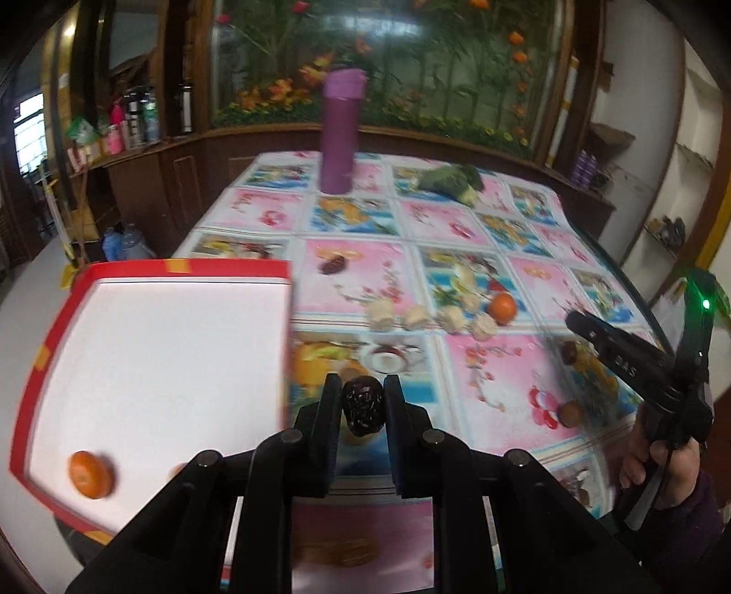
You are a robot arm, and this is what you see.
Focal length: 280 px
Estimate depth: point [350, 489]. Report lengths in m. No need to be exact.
Somewhere near 0.16 m.

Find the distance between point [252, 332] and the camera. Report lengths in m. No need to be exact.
Point [252, 332] sits about 0.24 m away.

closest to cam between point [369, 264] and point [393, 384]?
Point [393, 384] is closest.

